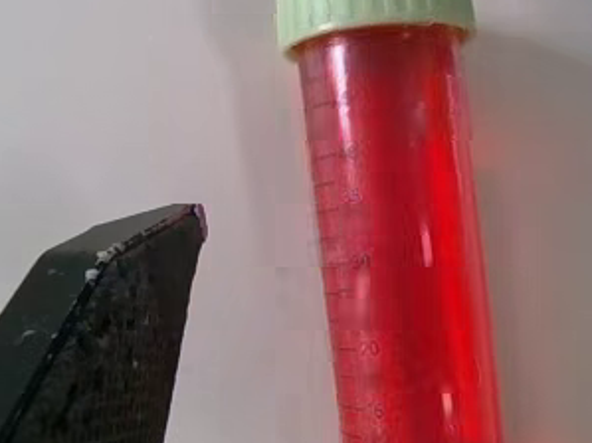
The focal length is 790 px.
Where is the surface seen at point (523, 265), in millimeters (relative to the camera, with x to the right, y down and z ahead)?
(45, 9, 152)

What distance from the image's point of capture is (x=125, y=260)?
8.0 cm

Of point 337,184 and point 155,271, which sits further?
point 337,184

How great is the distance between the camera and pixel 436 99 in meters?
0.132

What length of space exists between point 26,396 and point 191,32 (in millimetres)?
102

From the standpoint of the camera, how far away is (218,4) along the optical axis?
154 mm

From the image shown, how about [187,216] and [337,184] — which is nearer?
[187,216]

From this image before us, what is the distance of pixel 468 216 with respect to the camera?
5.50 inches

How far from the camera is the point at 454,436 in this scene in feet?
0.429

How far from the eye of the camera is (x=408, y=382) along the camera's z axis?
0.427 ft

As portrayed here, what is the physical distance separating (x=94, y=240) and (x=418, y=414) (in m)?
0.068

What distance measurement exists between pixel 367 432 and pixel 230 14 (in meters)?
0.082

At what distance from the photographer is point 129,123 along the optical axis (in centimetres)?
15.2

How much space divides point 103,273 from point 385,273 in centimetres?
6.4

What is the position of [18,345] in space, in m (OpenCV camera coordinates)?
(-0.022, 0.010, 0.068)

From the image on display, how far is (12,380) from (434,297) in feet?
0.259

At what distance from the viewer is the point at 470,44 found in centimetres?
15.7

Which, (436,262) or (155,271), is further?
(436,262)

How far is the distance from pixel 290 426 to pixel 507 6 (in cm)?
9.4

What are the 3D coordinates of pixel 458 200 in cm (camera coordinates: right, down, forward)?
(2.8, -0.4, 13.5)

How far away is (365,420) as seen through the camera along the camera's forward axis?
5.25 inches
